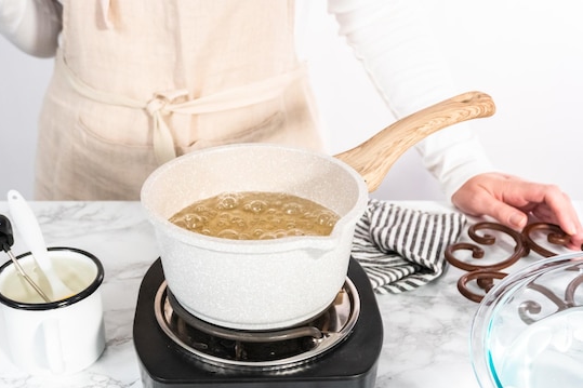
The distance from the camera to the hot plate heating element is 0.974 m.
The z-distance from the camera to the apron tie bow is 1.351 m.
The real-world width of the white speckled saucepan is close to 0.152 m.
